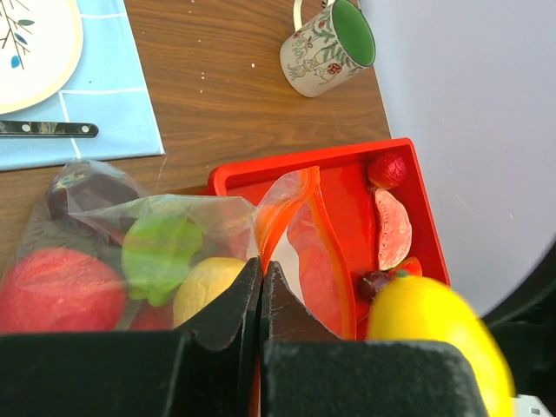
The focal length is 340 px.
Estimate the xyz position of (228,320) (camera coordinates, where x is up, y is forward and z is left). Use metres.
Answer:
(-0.027, 0.084, 0.014)

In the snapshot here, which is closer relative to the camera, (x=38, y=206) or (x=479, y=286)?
(x=38, y=206)

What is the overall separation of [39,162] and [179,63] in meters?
0.199

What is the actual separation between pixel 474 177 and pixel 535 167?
0.334ft

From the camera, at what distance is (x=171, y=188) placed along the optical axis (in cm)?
37.7

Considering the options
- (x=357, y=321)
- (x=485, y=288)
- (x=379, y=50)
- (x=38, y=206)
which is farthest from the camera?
(x=379, y=50)

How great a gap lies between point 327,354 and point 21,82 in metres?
0.368

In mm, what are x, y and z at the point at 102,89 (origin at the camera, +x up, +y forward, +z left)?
(123, 340, 184)

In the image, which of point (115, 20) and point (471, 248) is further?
point (471, 248)

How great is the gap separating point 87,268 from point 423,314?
9.75 inches

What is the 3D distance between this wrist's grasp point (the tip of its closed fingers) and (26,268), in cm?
21.3

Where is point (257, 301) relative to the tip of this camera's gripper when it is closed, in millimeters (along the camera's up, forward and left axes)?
(-2, -48, 0)

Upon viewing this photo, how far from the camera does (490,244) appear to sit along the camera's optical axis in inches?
26.71

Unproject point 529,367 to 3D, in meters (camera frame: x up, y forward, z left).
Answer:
(-0.091, 0.194, -0.142)

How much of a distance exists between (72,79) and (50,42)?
34 mm

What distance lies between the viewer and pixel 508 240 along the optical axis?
65.3 cm

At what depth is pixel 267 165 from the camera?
1.217 feet

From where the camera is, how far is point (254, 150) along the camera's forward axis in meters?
0.467

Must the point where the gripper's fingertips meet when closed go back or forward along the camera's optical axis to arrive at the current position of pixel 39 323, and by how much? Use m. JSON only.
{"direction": "forward", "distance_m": 0.084}

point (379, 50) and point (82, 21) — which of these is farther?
point (379, 50)

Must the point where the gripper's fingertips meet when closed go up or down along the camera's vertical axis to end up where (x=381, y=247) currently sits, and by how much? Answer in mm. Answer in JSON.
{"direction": "down", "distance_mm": 39}

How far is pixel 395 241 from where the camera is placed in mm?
606

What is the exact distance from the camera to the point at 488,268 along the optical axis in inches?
27.08

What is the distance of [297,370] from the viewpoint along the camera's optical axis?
3.2 centimetres

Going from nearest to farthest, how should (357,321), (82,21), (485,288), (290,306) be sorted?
(290,306), (82,21), (357,321), (485,288)

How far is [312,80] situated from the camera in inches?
20.28

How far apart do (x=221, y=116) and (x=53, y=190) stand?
0.218 m
